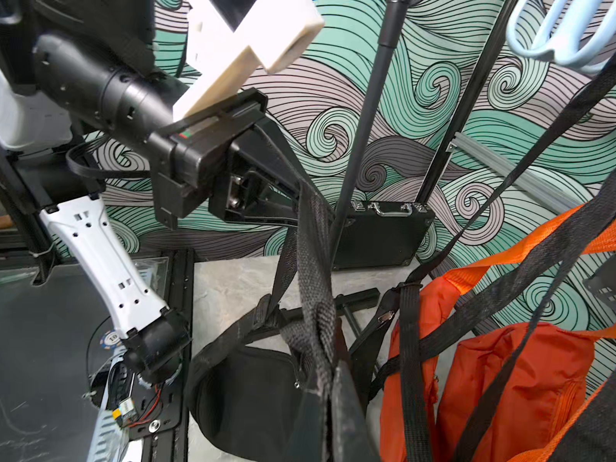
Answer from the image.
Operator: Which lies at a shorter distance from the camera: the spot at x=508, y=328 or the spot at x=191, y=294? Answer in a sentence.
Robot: The spot at x=508, y=328 is closer.
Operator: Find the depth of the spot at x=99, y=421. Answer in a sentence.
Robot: I'd estimate 17.1 inches.
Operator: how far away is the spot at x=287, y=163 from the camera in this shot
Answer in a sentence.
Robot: It's about 6.8 inches away.
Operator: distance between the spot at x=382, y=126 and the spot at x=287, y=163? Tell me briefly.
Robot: approx 24.7 inches
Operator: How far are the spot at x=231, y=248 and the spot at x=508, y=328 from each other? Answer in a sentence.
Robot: It's about 26.2 inches.
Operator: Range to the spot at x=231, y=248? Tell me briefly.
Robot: 30.3 inches.
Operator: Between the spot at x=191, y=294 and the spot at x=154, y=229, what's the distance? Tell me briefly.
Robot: 7.2 inches
